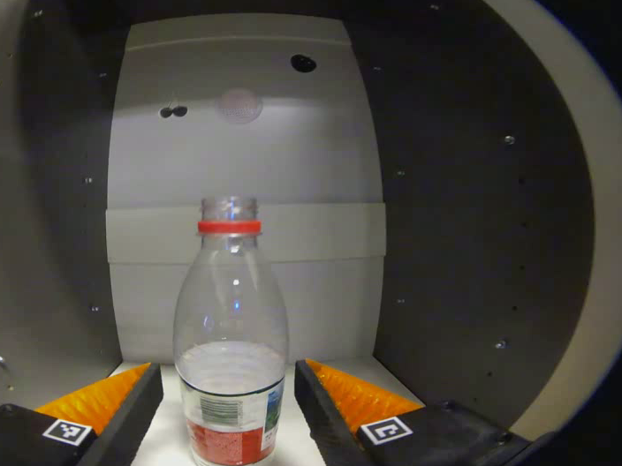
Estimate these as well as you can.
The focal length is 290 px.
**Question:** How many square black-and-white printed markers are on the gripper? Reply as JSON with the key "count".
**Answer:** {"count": 2}

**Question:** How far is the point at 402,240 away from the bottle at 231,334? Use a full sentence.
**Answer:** In the real scene, the point at 402,240 and the bottle at 231,334 are separated by 10.3 inches, point to point.

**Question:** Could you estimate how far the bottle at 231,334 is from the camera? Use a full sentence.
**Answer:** Seen from the camera, the bottle at 231,334 lies at a depth of 5.0 inches.

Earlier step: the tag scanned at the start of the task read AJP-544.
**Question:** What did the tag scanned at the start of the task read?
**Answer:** The tag read AJP-544.

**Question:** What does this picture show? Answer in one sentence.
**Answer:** It shows an uncapped clear bottle standing between the two fingers of a gripper inside an enclosure with dark sides and a pale back.

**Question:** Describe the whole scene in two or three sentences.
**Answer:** A clear plastic bottle with a red ring around its neck and a label on its lower part stands upright on a white surface. Two dark gripper fingers with orange pads sit on either side of it. Behind it is a pale back panel, with dark panels dotted with small screws or holes to the left and right.

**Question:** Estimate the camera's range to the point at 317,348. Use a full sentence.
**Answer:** The camera's distance to the point at 317,348 comes out to 14.1 inches.

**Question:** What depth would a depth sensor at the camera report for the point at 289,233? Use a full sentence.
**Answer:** From the viewpoint of this photo, the point at 289,233 is 13.2 inches away.

